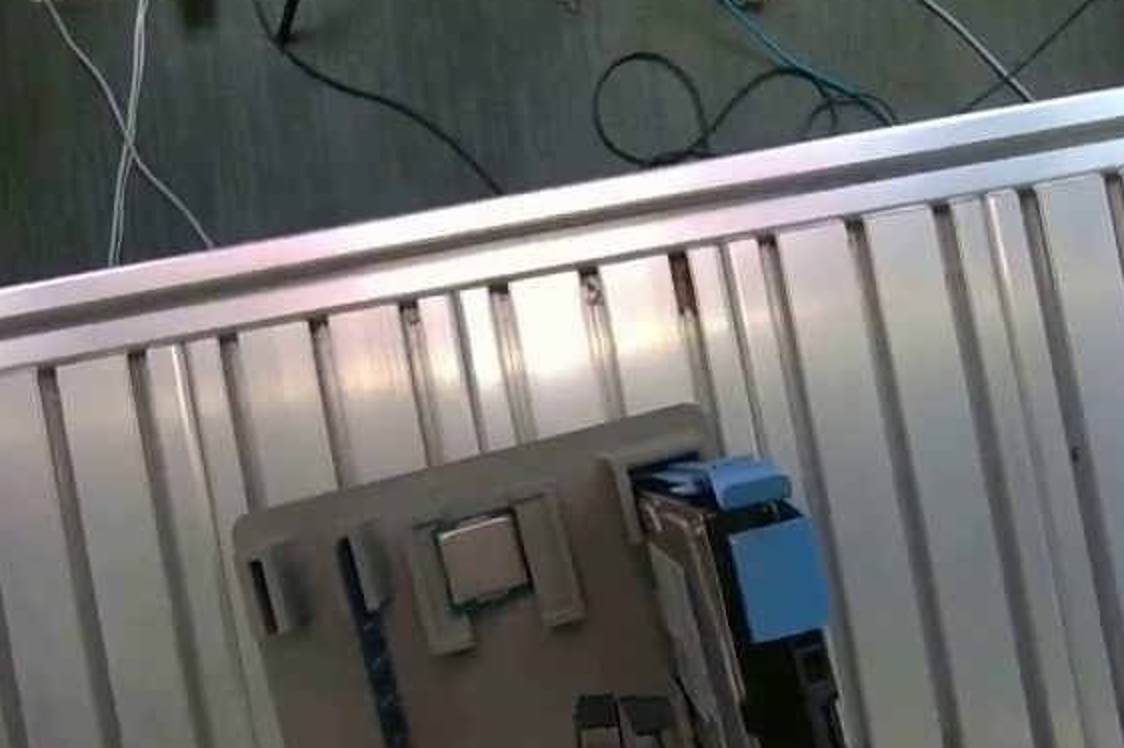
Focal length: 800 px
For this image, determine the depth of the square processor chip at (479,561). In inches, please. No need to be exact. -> 13 inches
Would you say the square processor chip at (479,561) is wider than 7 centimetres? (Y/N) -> N
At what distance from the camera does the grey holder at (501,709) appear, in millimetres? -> 333 millimetres
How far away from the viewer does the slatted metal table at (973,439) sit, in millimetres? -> 350 millimetres
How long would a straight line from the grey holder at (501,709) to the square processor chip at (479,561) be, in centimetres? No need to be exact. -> 6 centimetres
